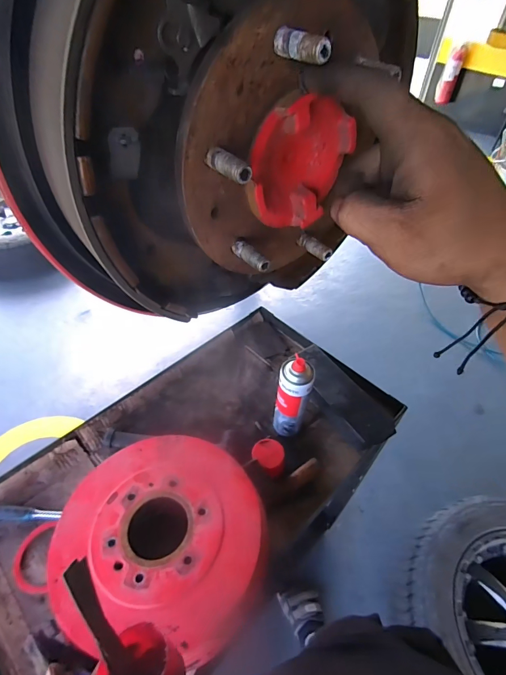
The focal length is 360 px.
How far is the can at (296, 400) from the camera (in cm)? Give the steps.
Edge pixels: (298, 354), (286, 436)
Physical size ≈ 16.8 cm
Size in the image = √((298 − 286)² + (436 − 354)²) = 83 px
Distance from the camera = focal length × physical size / size in the image = 360 × 16.8 / 83 = 72.9 cm
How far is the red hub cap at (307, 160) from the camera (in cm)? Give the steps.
Edge pixels: (329, 96), (265, 225)
Physical size ≈ 10.0 cm
Size in the image = √((329 − 265)² + (225 − 96)²) = 144 px
Distance from the camera = focal length × physical size / size in the image = 360 × 10.0 / 144 = 25.0 cm
